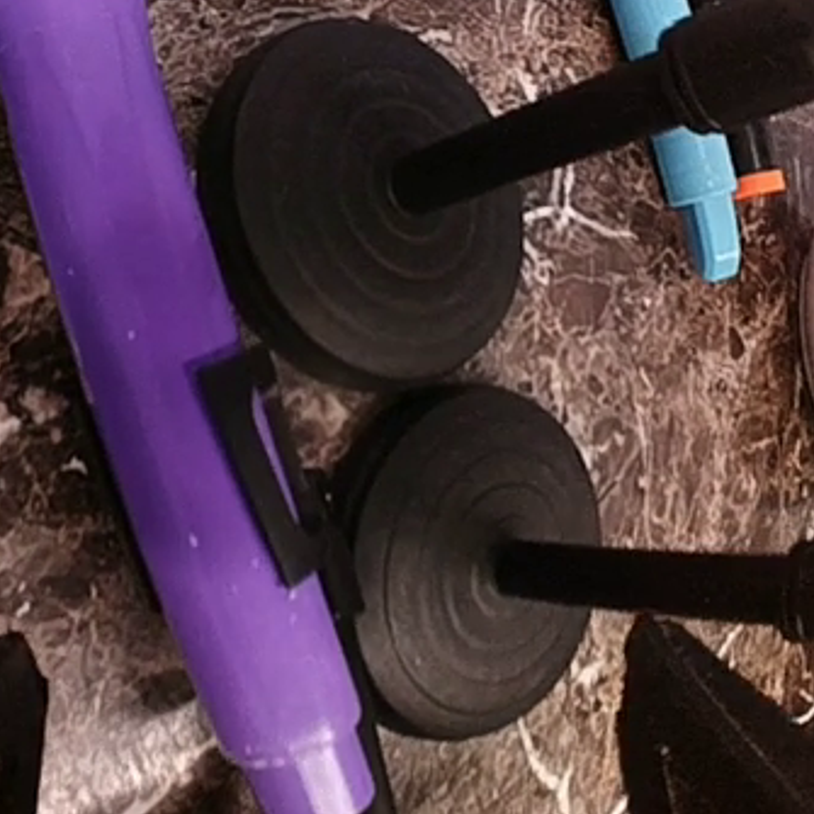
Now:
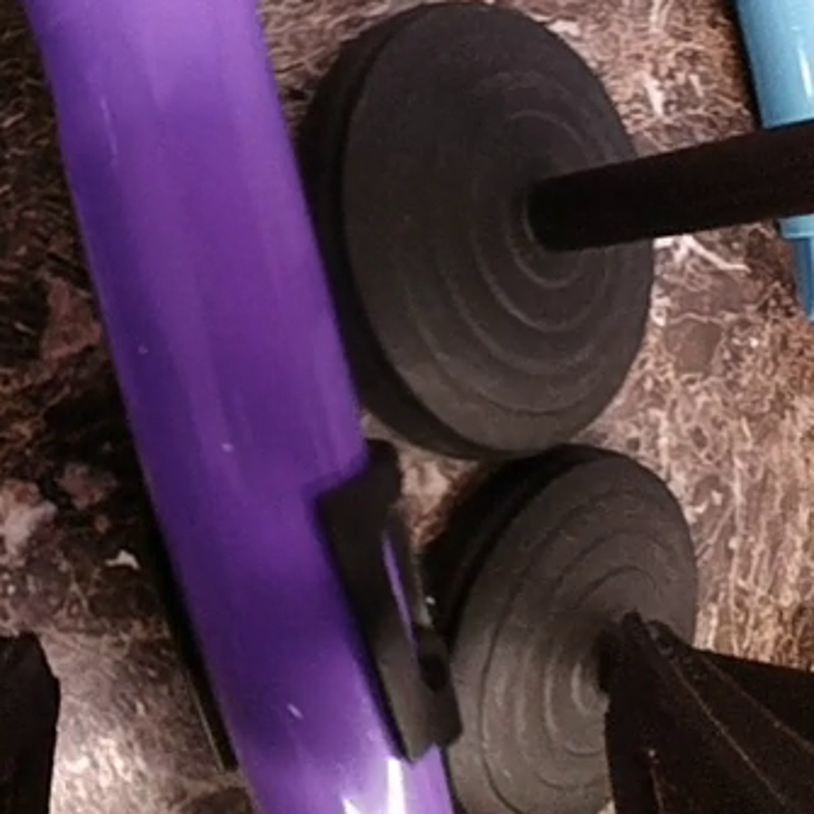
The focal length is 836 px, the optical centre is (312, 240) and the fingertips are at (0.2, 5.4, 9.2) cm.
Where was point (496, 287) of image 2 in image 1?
[367, 243]
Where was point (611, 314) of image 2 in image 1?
[478, 266]
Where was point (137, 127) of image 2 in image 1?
[61, 120]
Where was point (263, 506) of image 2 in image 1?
[160, 380]
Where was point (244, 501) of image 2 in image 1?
[144, 378]
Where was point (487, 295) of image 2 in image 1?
[360, 249]
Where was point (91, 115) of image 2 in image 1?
[28, 119]
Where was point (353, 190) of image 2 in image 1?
[241, 170]
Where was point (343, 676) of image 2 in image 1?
[229, 512]
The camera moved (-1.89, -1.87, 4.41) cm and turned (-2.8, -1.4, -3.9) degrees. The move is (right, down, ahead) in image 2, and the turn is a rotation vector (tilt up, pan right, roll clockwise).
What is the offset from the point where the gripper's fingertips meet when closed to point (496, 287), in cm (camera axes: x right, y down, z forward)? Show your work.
Match in image 1: (367, 243)
Lens distortion: small
With the camera's turn undone = (367, 243) rotated by (2.8, 1.4, 3.9) degrees = (389, 207)
Shift in x = 389 - 496 = -107 px
Pixels from centre = 389 - 312 = 77 px
Depth = (focal length · move right - pixels from centre · move ahead) / shift = (836 · (-1.89) - 77 · 4.41) / (-107) = (-1580.04 - 339.57) / (-107) = -1919.61 / (-107) = 17.9 cm
Right of the camera = (x - centre x) · depth / focal length = (496 - 312) · 17.9 / 836 = 3.9 cm
Down from the camera = (y - centre y) · depth / focal length = (287 - 240) · 17.9 / 836 = 1.0 cm
Offset = (right, down, depth) - fingertips = (3.9, 1.0, 17.9) - (0.2, 5.4, 9.2) = (3.7, -4.4, 8.7) cm
Would the fingertips close on that exact spot? no
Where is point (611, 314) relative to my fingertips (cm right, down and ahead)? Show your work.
Match in image 1: (478, 266)
Lens distortion: too large to triangulate
Depth by eye ≈ 19.4 cm
Right of the camera ≈ 7.3 cm
Down from the camera ≈ 1.8 cm
Offset = (right, down, depth) - fingertips = (7.3, 1.8, 19.4) - (0.2, 5.4, 9.2) = (7.1, -3.6, 10.2) cm
Would the fingertips close on that exact spot? no
